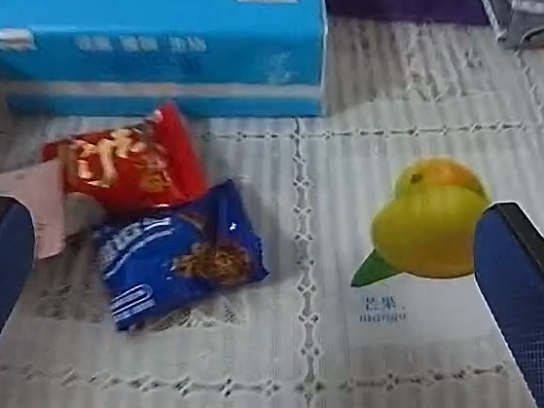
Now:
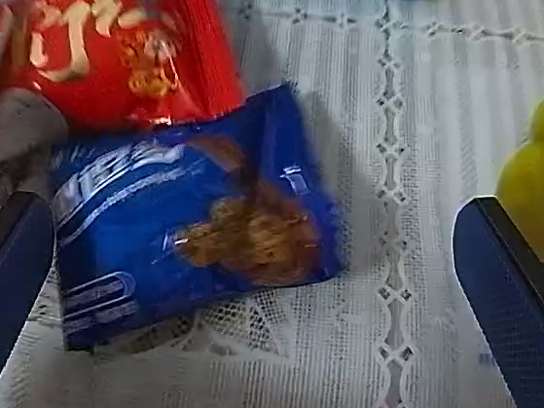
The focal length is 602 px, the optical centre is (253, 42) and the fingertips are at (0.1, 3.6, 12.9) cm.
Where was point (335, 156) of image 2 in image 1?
[265, 217]
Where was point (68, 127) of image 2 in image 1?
[106, 212]
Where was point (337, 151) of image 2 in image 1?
[266, 214]
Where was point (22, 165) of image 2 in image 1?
[79, 235]
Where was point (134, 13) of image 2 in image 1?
[139, 144]
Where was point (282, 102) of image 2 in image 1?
[228, 189]
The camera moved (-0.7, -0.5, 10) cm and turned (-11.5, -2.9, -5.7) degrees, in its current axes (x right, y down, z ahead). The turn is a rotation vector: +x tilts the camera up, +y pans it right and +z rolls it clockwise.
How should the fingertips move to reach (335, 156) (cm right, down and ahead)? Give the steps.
In image 1: (265, 217)
Lens distortion: too large to triangulate
Estimated depth ≈ 14.4 cm
Right of the camera = (x − centre x) × depth / focal length = (335 − 253) × 14.4 / 602 = 2.0 cm
Down from the camera = (y − centre y) × depth / focal length = (156 − 42) × 14.4 / 602 = 2.7 cm
Offset = (right, down, depth) − fingertips = (2.0, 2.7, 14.4) − (0.1, 3.6, 12.9) = (1.9, -0.9, 1.5) cm
Is that point where the fingertips would close? no
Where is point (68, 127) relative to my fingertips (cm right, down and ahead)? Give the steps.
In image 1: (106, 212)
Lens distortion: too large to triangulate
Estimated depth ≈ 13.8 cm
Right of the camera ≈ -4.4 cm
Down from the camera ≈ 2.0 cm
Offset = (right, down, depth) − fingertips = (-4.4, 2.0, 13.8) − (0.1, 3.6, 12.9) = (-4.5, -1.6, 0.9) cm
Is that point where the fingertips would close? maybe
